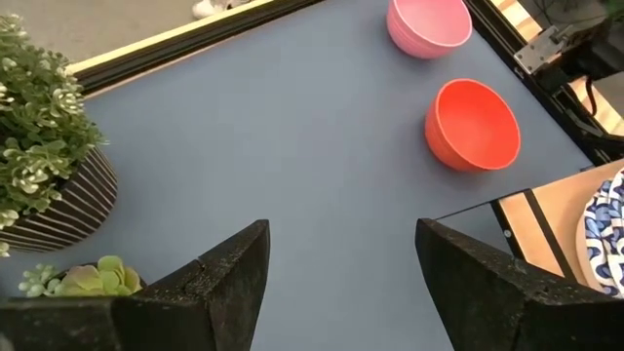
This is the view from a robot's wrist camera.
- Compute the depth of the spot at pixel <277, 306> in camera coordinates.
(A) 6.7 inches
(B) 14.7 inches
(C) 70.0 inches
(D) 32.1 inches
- (B) 14.7 inches
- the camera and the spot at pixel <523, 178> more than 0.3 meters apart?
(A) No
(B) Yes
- (B) Yes
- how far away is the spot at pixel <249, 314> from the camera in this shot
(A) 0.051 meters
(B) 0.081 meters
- (B) 0.081 meters
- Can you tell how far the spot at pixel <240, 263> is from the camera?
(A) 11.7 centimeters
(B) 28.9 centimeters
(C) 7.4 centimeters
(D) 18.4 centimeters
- (C) 7.4 centimeters
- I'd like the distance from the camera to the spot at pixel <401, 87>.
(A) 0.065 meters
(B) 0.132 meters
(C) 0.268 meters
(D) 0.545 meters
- (D) 0.545 meters
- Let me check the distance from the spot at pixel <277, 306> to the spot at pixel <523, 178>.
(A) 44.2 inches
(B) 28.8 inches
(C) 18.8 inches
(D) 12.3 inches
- (C) 18.8 inches
